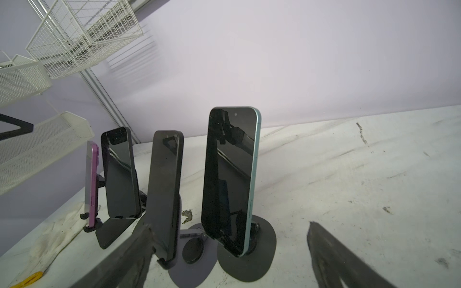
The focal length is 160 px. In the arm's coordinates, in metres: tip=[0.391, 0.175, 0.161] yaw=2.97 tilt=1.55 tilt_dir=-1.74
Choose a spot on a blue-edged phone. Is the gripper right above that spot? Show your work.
Blue-edged phone: at (229, 180)
Spot straight below the gripper: below the picture
Offset right in the picture ≈ -0.009 m
Offset up in the picture ≈ 0.079 m
Picture right, in the arm's axes = (cos(yaw), sin(yaw)) = (cos(2.97), sin(2.97)) = (-0.985, 0.171)
Picture up, in the arm's axes = (-sin(yaw), cos(yaw)) = (-0.171, -0.985)
Move = offset right × picture right + offset up × picture up = -0.009 × (-0.985, 0.171) + 0.079 × (-0.171, -0.985) = (-0.005, -0.079) m
Target = tip + move = (0.391, 0.175) + (-0.005, -0.079) = (0.386, 0.096) m
Length of the move = √((-0.005)² + (-0.079)²) = 0.079 m
Lined up (within 0.02 m)? 0.079 ≥ 0.02, so no
